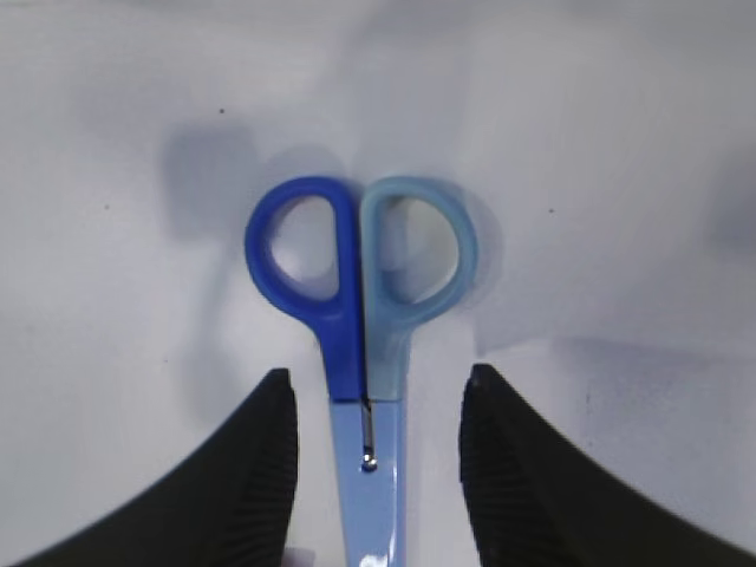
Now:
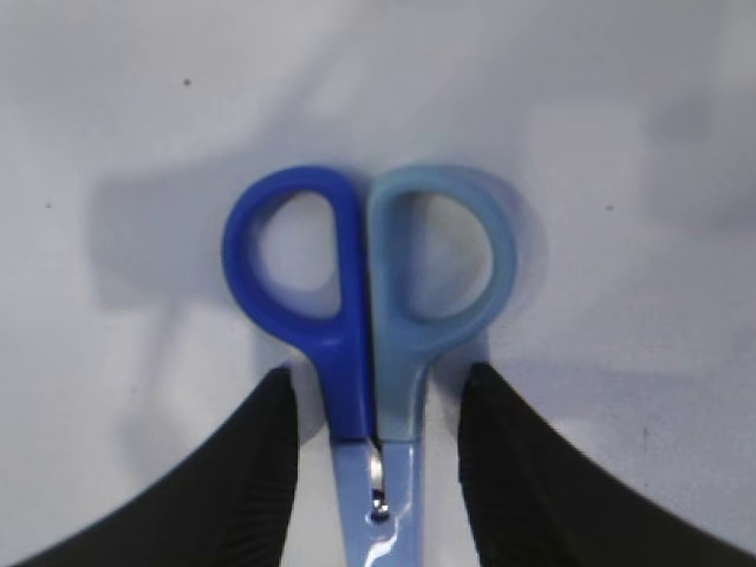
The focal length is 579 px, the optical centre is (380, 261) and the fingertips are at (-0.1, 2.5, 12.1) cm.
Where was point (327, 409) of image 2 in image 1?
[327, 374]
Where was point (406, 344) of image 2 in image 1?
[392, 320]
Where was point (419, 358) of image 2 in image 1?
[402, 332]
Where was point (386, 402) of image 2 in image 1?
[375, 368]
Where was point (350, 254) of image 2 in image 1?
[346, 247]
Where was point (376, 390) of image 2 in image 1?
[366, 358]
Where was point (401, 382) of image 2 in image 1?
[387, 352]
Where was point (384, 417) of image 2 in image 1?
[373, 381]
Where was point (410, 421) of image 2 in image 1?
[395, 384]
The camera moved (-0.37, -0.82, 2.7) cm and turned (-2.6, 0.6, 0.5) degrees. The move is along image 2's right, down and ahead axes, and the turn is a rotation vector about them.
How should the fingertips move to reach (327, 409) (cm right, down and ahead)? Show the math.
In image 1: (327, 374)
Lens distortion: small
With the camera's turn undone = (327, 374) rotated by (2.6, -0.6, -0.5) degrees = (322, 348)
Shift in y = 348 − 409 = -61 px
Pixels from centre = 348 − 261 = 87 px
Depth = (focal length × move down − pixels from centre × move ahead) / shift = (579 × (-0.82) − 87 × 2.7) / (-61) = (-474.78 − 234.9) / (-61) = -709.68 / (-61) = 11.6 cm
Right of the camera = (x − centre x) × depth / focal length = (327 − 380) × 11.6 / 579 = -1.1 cm
Down from the camera = (y − centre y) × depth / focal length = (409 − 261) × 11.6 / 579 = 3.0 cm
From the fingertips = (right, down, depth) − fingertips = (-1.1, 3.0, 11.6) − (-0.1, 2.5, 12.1) = (-1.0, 0.5, -0.5) cm
Between the fingers? yes
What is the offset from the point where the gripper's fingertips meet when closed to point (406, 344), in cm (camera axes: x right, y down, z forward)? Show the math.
In image 1: (392, 320)
Lens distortion: small
With the camera's turn undone = (392, 320) rotated by (2.6, -0.6, -0.5) degrees = (386, 293)
Shift in y = 293 − 344 = -51 px
Pixels from centre = 293 − 261 = 32 px
Depth = (focal length × move down − pixels from centre × move ahead) / shift = (579 × (-0.82) − 32 × 2.7) / (-51) = (-474.78 − 86.4) / (-51) = -561.18 / (-51) = 11.0 cm
Right of the camera = (x − centre x) × depth / focal length = (406 − 380) × 11.0 / 579 = 0.5 cm
Down from the camera = (y − centre y) × depth / focal length = (344 − 261) × 11.0 / 579 = 1.6 cm
From the fingertips = (right, down, depth) − fingertips = (0.5, 1.6, 11.0) − (-0.1, 2.5, 12.1) = (0.6, -0.9, -1.1) cm
Between the fingers? maybe
